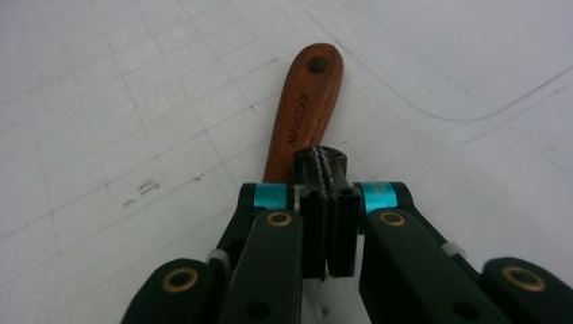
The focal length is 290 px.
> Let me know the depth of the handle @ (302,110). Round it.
Depth: 12 cm.
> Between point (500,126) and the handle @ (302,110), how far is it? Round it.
They're about 8 cm apart.
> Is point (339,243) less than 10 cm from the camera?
yes
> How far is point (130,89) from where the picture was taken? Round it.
Close to 15 cm.
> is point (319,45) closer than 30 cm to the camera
yes
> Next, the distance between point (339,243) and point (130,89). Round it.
approx 13 cm
